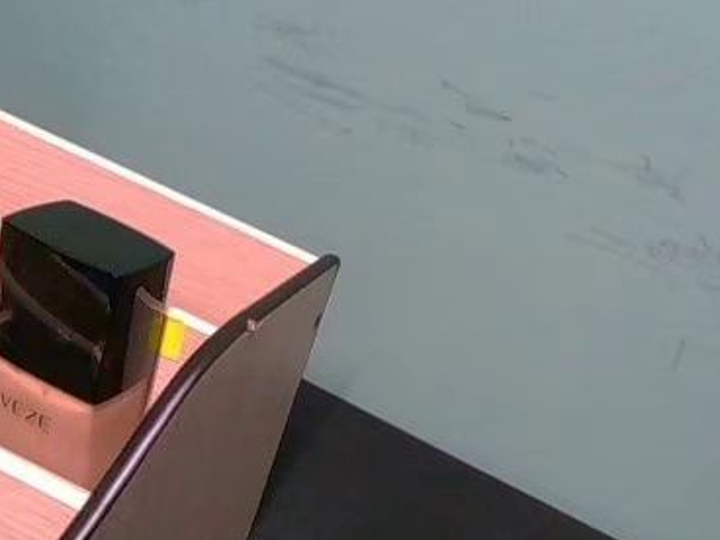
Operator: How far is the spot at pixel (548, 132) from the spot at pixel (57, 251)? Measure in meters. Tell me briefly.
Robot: Looks like 0.257 metres.
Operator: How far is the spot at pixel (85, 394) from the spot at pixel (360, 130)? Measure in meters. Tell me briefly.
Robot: Looks like 0.248 metres.
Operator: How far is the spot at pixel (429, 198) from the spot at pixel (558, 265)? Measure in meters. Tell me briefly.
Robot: Looks like 0.077 metres.
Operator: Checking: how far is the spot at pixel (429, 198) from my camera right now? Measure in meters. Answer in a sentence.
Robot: It's roughly 0.416 metres from the lens.
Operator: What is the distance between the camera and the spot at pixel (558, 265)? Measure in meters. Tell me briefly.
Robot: Depth: 0.397 metres.
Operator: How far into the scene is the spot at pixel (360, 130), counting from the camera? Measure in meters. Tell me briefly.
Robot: Somewhere near 0.421 metres.
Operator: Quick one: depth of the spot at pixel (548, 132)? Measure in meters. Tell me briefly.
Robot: Somewhere near 0.383 metres.
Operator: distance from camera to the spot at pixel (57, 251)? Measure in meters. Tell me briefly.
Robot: Roughly 0.199 metres from the viewpoint.
